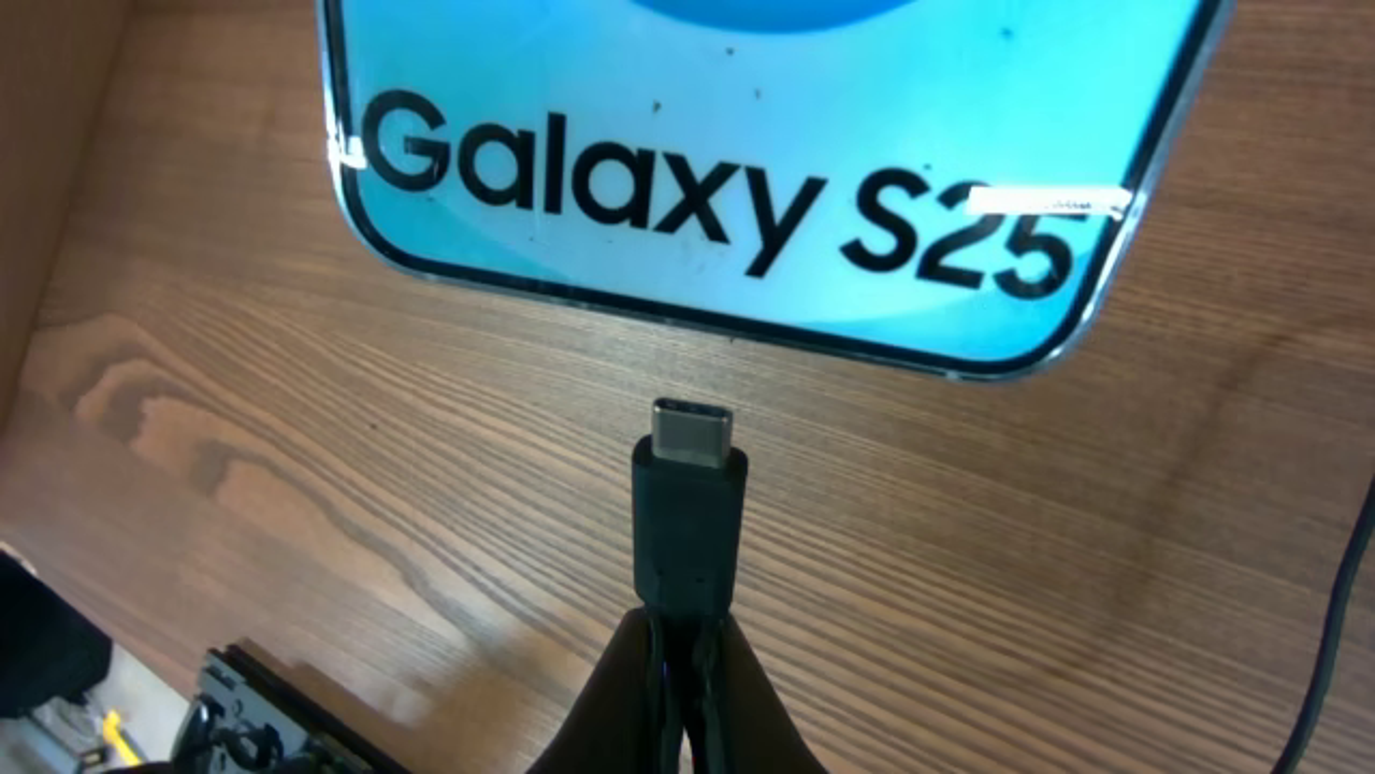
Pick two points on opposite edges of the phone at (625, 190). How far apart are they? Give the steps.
Real size ≈ 7.1 cm
Opposite edges: (334, 190), (1150, 190)
Apparent size = 1150 − 334 = 816 px
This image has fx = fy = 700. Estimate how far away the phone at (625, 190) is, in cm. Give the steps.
Distance = focal length × real size / apparent size = 700 × 7.1 / 816 = 6.1 cm
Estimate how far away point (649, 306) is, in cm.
6.6
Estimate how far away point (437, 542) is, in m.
0.428
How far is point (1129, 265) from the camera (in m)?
0.295
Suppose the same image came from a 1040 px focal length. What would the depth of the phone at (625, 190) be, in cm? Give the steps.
Distance = focal length × real size / apparent size = 1040 × 7.1 / 816 = 9.0 cm
